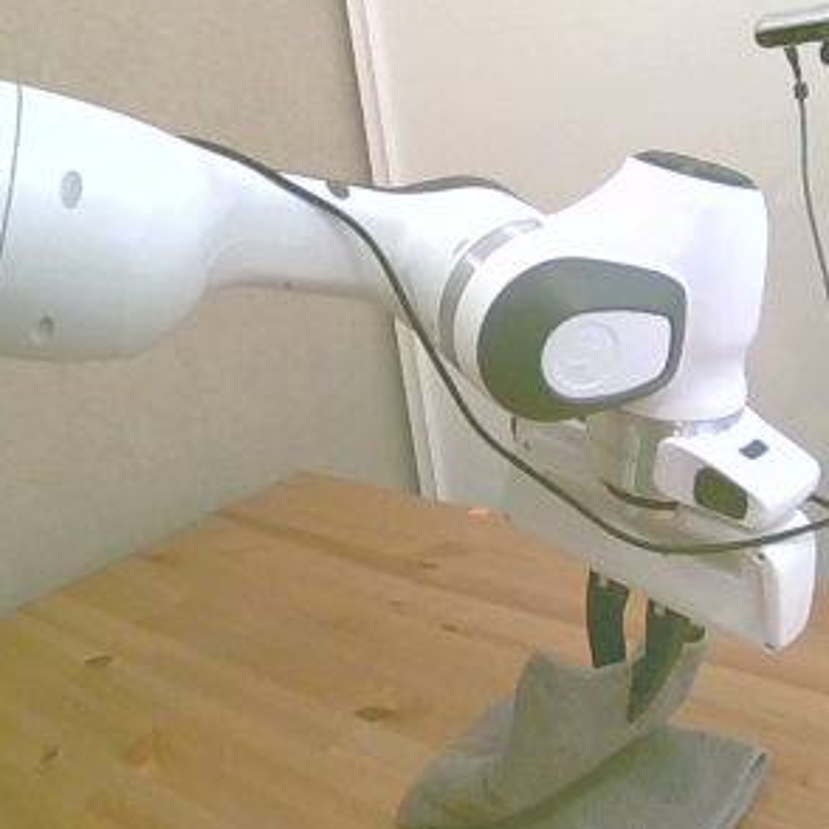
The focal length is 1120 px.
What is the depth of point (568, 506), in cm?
67.6
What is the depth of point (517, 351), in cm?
52.0
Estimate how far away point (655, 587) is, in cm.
64.6
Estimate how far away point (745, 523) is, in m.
0.583
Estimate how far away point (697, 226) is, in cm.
54.8
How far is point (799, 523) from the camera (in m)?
0.591
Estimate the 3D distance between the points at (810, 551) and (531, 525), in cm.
17.9
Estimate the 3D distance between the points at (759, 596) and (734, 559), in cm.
2.3
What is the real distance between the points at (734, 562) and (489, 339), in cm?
19.9
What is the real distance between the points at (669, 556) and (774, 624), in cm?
6.8
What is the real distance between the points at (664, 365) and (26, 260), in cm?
29.5
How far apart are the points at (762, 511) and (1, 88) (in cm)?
39.9
